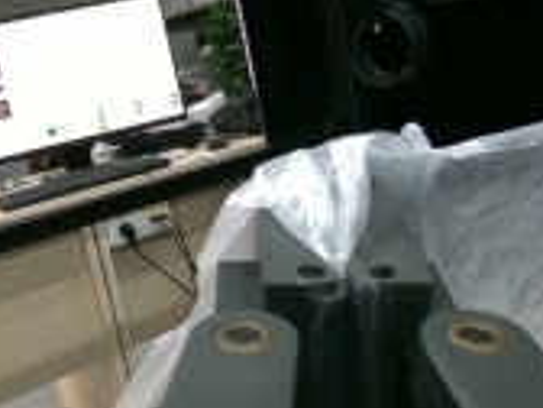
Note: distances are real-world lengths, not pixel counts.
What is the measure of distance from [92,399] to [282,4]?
1.210m

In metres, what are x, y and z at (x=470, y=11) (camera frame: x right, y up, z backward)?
(0.361, 0.351, -1.268)

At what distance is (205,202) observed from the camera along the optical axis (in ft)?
5.938

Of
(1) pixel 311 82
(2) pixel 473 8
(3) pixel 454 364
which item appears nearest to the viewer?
(3) pixel 454 364

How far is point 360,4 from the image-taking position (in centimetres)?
135.6

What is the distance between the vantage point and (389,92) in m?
1.403

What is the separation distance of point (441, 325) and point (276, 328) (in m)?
0.019

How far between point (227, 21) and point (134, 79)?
3.552 metres

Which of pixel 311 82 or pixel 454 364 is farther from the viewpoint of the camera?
pixel 311 82

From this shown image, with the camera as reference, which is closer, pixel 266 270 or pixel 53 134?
pixel 266 270

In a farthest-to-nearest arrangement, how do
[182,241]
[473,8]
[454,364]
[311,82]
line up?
[182,241], [311,82], [473,8], [454,364]

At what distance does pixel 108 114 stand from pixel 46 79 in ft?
0.593

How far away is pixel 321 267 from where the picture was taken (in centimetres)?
9.4

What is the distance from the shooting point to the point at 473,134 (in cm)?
135.2

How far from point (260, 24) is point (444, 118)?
41.1 cm

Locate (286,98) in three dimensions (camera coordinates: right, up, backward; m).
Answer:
(0.030, 0.219, -1.451)

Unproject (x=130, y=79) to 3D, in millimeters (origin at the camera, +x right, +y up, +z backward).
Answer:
(-375, 333, -1855)

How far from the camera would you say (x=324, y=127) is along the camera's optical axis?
1.492 m

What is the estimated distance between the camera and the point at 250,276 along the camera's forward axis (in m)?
0.101

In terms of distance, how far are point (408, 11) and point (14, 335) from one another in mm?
1093

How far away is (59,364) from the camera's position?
5.432ft

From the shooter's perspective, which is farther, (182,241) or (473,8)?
(182,241)

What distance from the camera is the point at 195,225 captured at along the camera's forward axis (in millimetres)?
1798
